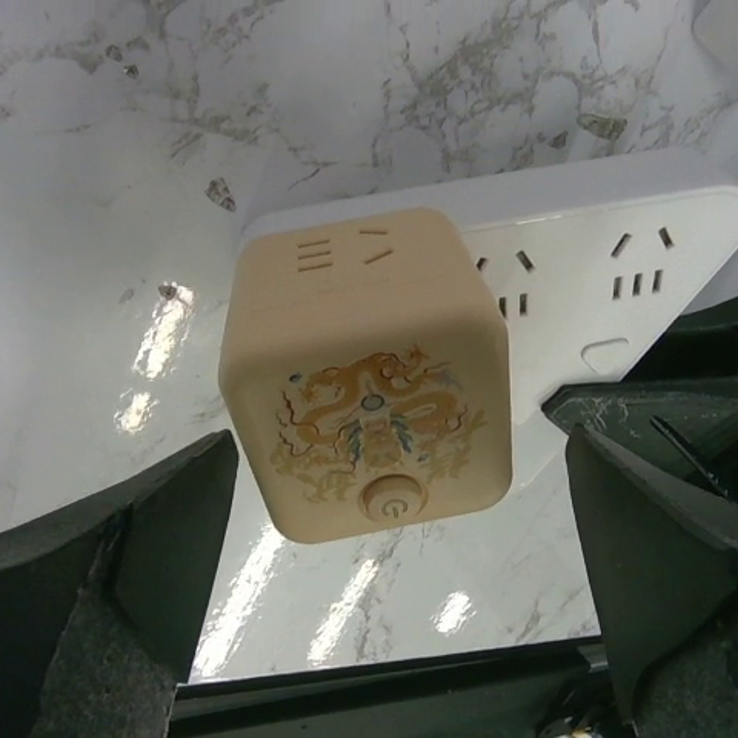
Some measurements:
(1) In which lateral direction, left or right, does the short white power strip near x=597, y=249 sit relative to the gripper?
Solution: Right
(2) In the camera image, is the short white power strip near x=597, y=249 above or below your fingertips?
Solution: Above
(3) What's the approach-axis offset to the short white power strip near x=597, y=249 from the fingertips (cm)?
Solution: Approximately 5.3 cm
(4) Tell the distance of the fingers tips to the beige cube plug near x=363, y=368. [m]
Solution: Approximately 0.041 m
